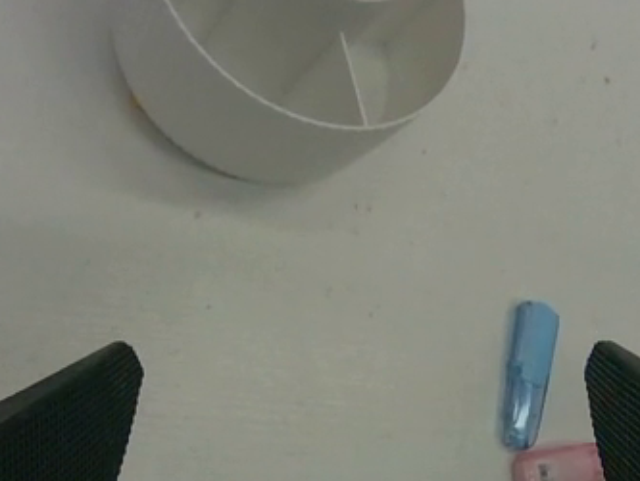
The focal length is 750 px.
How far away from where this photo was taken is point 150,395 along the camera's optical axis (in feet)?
1.098

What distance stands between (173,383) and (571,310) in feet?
0.815

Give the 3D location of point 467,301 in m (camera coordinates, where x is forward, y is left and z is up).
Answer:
(0.420, -0.085, -0.035)

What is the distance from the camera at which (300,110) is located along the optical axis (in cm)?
34.8

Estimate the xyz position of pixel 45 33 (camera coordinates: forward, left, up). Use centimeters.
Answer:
(36.0, 12.6, 9.5)

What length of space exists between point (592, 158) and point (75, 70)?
32.8 centimetres

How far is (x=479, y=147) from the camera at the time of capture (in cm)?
45.6

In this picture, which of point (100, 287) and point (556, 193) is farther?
point (556, 193)

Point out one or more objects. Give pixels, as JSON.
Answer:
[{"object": "white tub", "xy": [271, 106]}]

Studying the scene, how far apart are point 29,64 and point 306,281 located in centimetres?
16.2

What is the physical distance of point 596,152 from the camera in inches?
19.68

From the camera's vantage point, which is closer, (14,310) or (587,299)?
(14,310)

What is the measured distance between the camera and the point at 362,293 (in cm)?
39.2

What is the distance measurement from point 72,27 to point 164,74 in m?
0.084

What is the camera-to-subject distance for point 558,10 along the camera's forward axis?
1.713 ft

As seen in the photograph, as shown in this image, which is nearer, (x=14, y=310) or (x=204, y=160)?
(x=14, y=310)

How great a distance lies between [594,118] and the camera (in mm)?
509

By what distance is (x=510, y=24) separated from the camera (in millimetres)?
497
